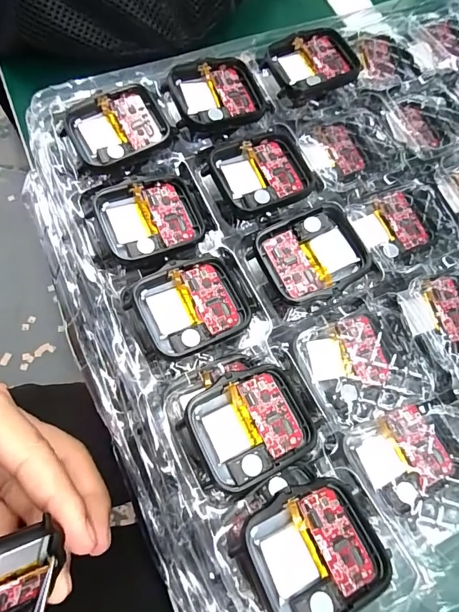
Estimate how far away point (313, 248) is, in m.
0.170
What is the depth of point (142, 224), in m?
0.173
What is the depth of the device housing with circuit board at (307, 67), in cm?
21.4
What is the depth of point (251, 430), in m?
0.146
